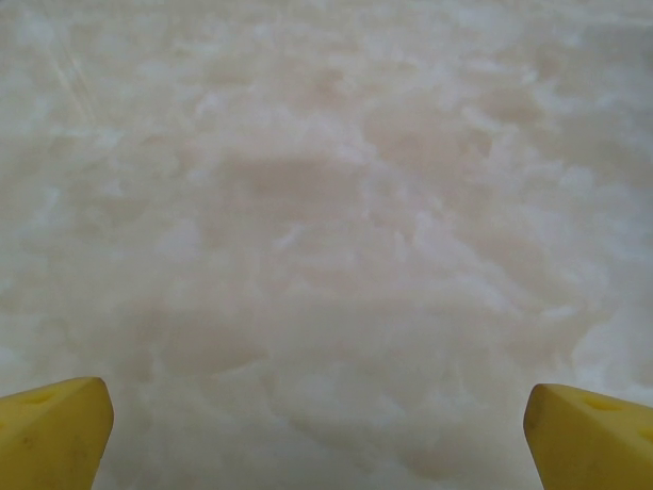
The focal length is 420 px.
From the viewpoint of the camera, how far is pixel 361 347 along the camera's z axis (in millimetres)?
164

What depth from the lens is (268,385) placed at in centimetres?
15.4

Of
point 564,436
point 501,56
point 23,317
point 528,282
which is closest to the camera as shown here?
point 564,436

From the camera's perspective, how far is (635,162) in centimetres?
23.2

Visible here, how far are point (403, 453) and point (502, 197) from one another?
133 millimetres

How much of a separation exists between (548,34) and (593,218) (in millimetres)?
172

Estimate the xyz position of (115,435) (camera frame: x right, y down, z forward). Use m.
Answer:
(-0.073, 0.066, 0.141)

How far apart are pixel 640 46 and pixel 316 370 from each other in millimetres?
325

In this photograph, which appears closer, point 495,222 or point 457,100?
point 495,222

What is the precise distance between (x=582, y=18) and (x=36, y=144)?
0.381 m

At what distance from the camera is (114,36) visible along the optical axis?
279 mm

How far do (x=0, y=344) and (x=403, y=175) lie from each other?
192mm

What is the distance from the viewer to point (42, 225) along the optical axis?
0.189 m

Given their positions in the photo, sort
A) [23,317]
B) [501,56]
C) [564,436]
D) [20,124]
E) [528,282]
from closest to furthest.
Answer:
1. [564,436]
2. [23,317]
3. [528,282]
4. [20,124]
5. [501,56]

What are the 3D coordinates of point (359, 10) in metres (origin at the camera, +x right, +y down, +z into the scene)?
(0.025, -0.175, 0.313)

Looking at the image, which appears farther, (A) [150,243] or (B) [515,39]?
(B) [515,39]

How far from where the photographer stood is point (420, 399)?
0.504ft

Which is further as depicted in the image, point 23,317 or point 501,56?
point 501,56

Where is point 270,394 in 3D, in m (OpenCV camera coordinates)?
(-0.021, 0.055, 0.152)

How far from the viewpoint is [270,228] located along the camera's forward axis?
0.637 feet

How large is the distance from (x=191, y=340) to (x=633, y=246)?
0.669ft

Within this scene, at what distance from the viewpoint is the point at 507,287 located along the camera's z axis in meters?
0.183

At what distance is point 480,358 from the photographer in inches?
6.45
